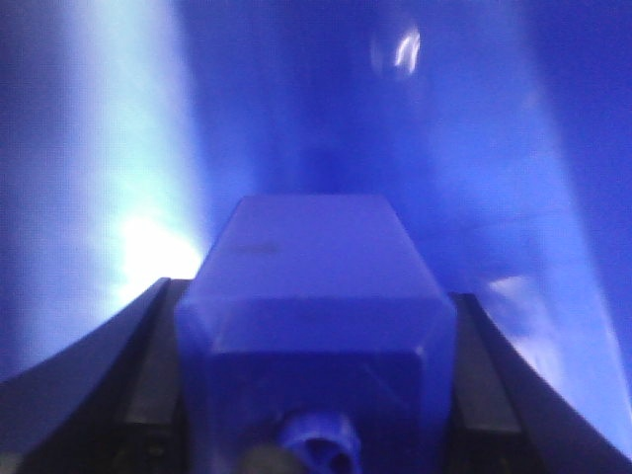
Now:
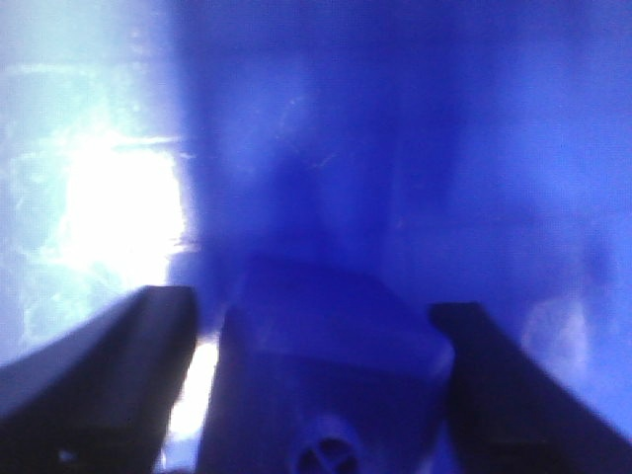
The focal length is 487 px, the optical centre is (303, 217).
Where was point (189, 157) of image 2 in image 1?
[206, 218]
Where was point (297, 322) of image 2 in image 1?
moved
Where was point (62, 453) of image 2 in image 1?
on the gripper
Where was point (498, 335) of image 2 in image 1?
on the gripper
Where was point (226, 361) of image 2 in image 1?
on the gripper
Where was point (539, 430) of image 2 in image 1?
on the gripper
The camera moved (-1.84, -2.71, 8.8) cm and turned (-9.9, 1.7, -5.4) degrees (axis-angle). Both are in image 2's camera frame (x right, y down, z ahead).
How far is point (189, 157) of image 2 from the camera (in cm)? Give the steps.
Same point in image 1: (206, 218)
Lens distortion: small
Without the rotation = (206, 218) rotated by (9.9, -1.7, 5.4) degrees = (194, 123)
Shift in y = 123 − 157 = -34 px
Pixels from centre = 123 − 217 = -94 px
Depth = (focal length × move down − pixels from centre × move ahead) / shift = (487 × (-2.71) − (-94) × 8.8) / (-34) = (-1319.77 − (-827.2)) / (-34) = -492.57 / (-34) = 14.5 cm
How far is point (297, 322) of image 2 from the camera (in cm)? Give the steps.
Same point in image 1: it moved, so can't triangulate
Estimated depth ≈ 8.6 cm
